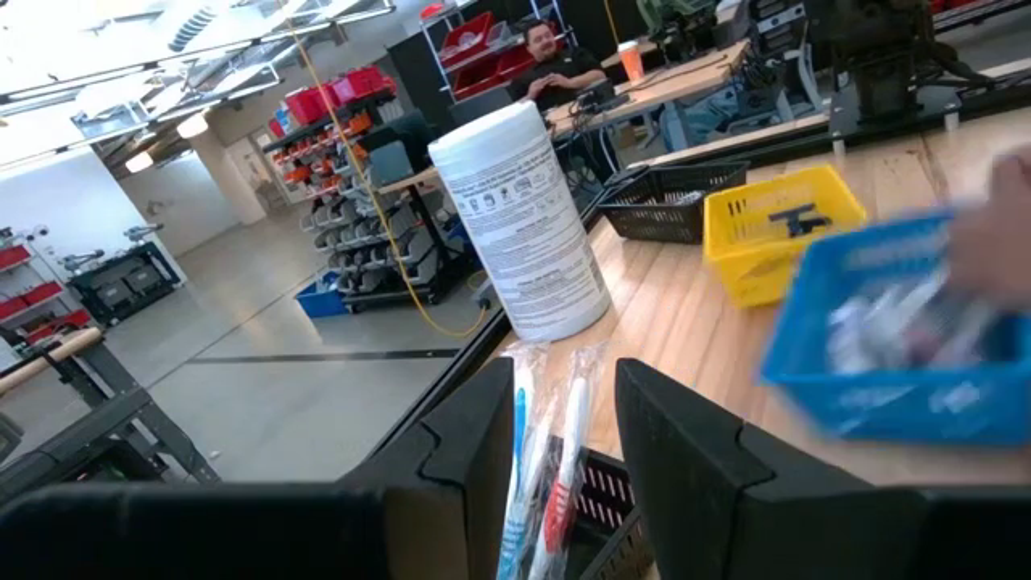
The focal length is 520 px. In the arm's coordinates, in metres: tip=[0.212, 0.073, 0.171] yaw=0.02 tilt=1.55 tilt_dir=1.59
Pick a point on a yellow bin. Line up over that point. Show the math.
Yellow bin: at (753, 252)
Going straight down, the gripper lands: below the image
Error right in the image ≈ 0.132 m
Error up in the image ≈ 0.272 m
Image right, in the arm's axes = (cos(yaw), sin(yaw)) = (cos(0.02), sin(0.02)) = (1.000, 0.020)
Image up, in the arm's axes = (-sin(yaw), cos(yaw)) = (-0.020, 1.000)
Move = error right × image right + error up × image up = 0.132 × (1.000, 0.020) + 0.272 × (-0.020, 1.000) = (0.127, 0.275) m
Goal = tip + move = (0.212, 0.073) + (0.127, 0.275) = (0.339, 0.348) m
Distance to move = √(0.127² + 0.275²) = 0.303 m
Lined up before moving (within 0.02 m)? 0.303 ≥ 0.02, so no
